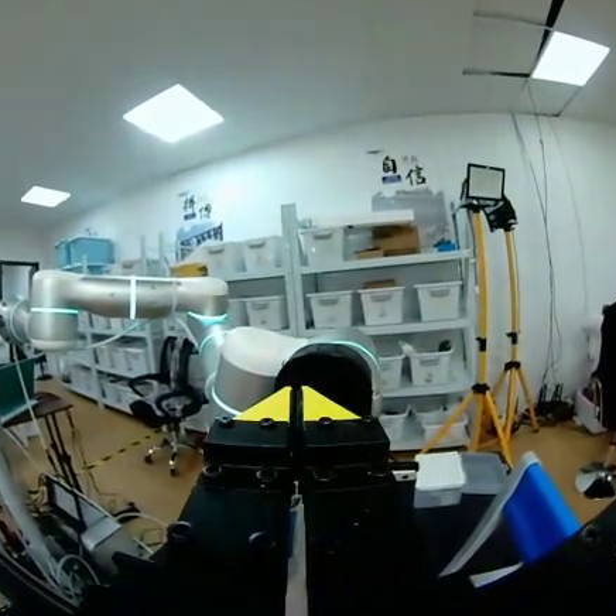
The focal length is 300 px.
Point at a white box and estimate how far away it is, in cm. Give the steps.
Pixel: (331, 305)
Endpoints: (311, 311), (350, 308)
Apparent span = √((350 - 311)² + (311 - 308)²) = 39 px
Physical span ≈ 25.1 cm
Distance from the camera = focal length · physical span / apparent span = 300 · 25.1 / 39 = 193.1 cm
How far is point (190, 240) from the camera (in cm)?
286.4
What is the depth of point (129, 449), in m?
1.891
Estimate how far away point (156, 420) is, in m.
1.636
